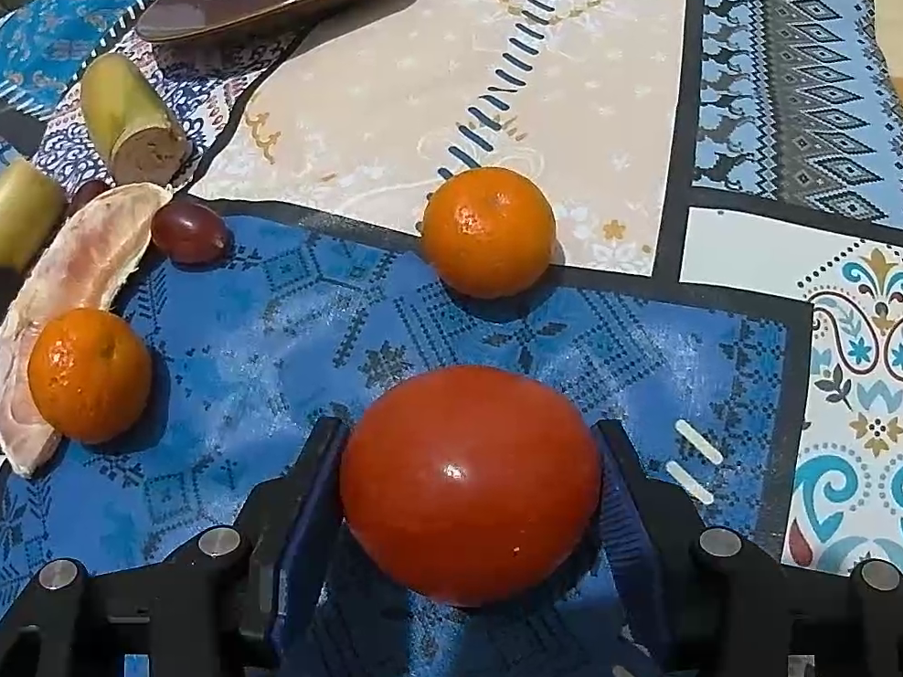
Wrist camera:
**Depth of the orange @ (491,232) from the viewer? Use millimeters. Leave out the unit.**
133

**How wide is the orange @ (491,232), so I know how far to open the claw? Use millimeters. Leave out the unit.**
34

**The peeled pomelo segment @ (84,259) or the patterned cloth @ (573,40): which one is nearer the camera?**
peeled pomelo segment

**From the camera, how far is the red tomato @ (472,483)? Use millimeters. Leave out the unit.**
87

